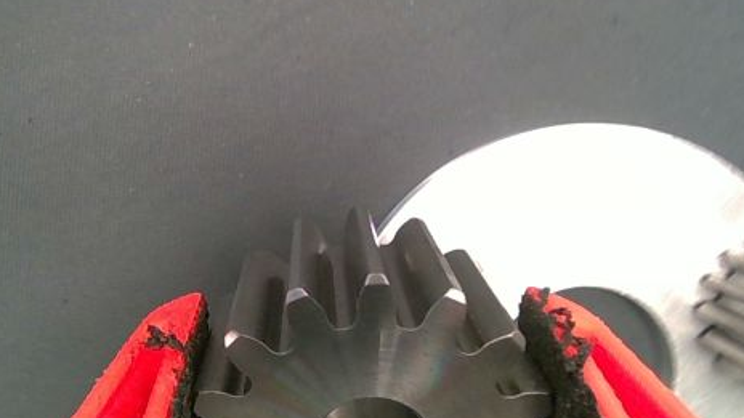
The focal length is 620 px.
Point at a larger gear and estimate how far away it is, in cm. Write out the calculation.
Location: (371, 381)
Endpoints: (201, 377), (537, 377)
Apparent size = 537 − 201 = 336 px
Real size ≈ 4.5 cm
Distance from the camera = focal length × real size ÷ apparent size = 620 × 4.5 ÷ 336 = 8.3 cm
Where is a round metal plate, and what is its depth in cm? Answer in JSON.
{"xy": [627, 210], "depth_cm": 16.3}
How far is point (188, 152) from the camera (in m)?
0.171
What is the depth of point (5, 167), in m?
0.171
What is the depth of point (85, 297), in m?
0.174
